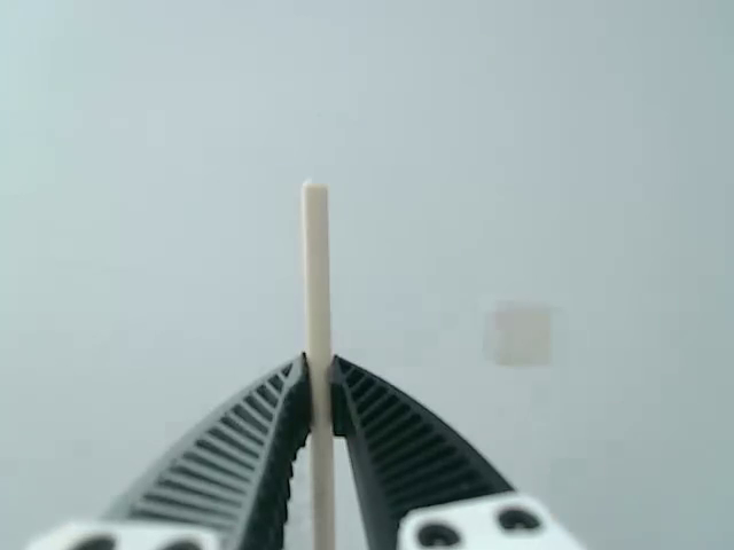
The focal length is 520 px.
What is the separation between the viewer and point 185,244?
0.454m

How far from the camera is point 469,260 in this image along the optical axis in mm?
479

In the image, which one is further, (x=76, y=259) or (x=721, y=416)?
(x=721, y=416)

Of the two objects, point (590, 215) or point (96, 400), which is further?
point (590, 215)

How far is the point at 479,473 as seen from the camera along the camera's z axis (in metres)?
0.085

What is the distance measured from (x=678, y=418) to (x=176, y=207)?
502mm

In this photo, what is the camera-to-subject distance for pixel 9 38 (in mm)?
437

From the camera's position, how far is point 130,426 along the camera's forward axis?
42.7 cm

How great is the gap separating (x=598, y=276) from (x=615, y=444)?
15.6cm

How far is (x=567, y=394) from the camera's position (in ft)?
1.580

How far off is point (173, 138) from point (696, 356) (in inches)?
20.73

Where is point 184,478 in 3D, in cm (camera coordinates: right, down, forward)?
(-2.9, 3.2, 8.4)

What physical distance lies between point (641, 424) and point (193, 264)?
437mm

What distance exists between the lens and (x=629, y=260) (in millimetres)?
492

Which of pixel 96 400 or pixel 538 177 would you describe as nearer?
pixel 96 400

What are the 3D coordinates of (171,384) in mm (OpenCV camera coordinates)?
(-163, 90, 437)

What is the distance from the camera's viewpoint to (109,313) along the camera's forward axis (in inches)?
17.34

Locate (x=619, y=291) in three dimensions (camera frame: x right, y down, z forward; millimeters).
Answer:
(241, 14, 491)

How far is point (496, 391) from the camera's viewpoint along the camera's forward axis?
18.65 inches

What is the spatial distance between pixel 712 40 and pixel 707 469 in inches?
16.07

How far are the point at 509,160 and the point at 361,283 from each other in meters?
0.179
